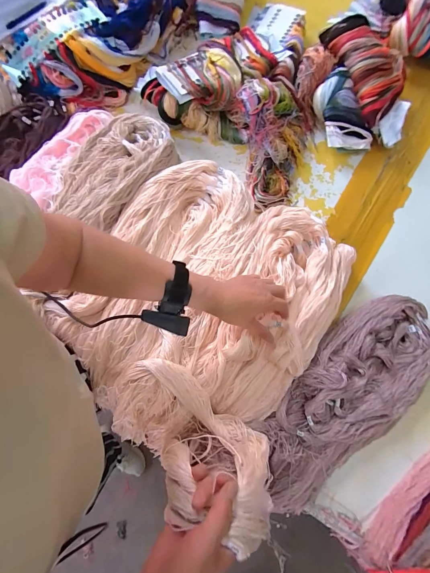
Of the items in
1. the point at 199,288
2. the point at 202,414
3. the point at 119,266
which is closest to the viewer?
the point at 119,266

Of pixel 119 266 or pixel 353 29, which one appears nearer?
pixel 119 266

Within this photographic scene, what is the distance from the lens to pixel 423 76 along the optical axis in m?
0.67

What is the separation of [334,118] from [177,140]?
1.171ft

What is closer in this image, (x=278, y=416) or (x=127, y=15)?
(x=278, y=416)

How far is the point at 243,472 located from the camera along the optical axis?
310mm

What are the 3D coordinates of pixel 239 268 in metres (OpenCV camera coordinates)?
(0.046, -0.034, 0.515)

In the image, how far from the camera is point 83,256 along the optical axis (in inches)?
12.49

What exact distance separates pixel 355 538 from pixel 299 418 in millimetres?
252

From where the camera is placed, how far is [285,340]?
1.566 ft

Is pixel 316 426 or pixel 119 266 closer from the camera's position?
pixel 119 266

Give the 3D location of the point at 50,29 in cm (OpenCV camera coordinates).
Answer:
(-35.5, -55.4, 59.0)

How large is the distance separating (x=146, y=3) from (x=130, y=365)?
2.538ft

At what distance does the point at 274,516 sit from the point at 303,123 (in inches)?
56.54

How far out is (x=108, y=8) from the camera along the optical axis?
62.4cm

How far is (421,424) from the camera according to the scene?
0.54 m

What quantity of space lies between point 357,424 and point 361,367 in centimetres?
10.2

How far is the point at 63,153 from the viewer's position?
0.59 meters

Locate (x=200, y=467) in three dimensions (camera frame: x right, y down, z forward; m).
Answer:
(-0.016, 0.206, 0.313)

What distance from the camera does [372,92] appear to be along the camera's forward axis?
1.901ft

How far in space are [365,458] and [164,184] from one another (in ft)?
2.17

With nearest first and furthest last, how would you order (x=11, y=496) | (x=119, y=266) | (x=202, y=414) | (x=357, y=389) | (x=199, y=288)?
(x=11, y=496)
(x=119, y=266)
(x=199, y=288)
(x=202, y=414)
(x=357, y=389)

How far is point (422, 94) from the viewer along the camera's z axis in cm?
66.3
